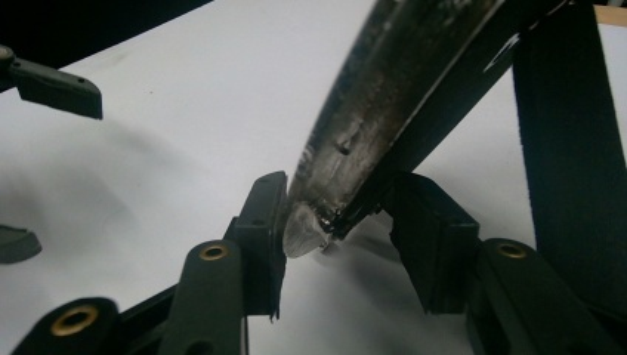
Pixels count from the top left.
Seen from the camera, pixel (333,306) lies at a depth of 14.3 cm.
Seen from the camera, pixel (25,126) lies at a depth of 27.8 cm.
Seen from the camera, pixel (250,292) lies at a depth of 7.3 cm.
